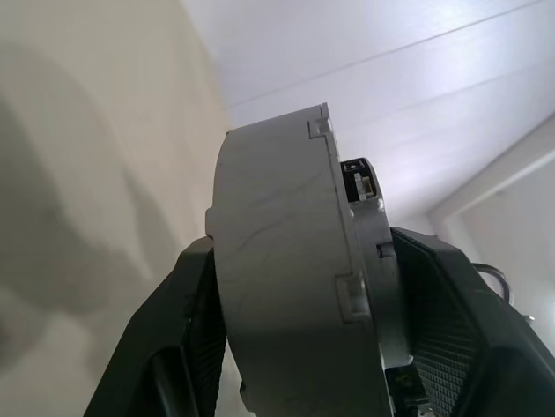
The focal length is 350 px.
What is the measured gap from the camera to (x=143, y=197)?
0.220 m

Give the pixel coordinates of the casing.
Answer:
(279, 262)

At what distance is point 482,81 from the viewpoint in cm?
85.1

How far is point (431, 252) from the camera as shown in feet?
0.240

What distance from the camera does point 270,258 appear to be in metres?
0.071

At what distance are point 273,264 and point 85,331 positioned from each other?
99 mm

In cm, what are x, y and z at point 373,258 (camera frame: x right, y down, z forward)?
(2.2, 1.2, 8.1)

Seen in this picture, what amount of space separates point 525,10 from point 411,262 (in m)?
0.910

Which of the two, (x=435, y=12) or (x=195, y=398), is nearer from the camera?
(x=195, y=398)

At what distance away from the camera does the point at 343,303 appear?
2.57 inches

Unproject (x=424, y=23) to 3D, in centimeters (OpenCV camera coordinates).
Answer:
(30.6, -38.8, 71.4)

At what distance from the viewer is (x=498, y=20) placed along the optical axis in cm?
72.6

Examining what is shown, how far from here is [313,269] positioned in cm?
6.8

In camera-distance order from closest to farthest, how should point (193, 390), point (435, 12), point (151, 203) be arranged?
point (193, 390) → point (151, 203) → point (435, 12)

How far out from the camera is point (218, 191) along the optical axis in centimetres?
8.4

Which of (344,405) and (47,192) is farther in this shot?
(47,192)

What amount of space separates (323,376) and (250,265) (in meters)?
0.027
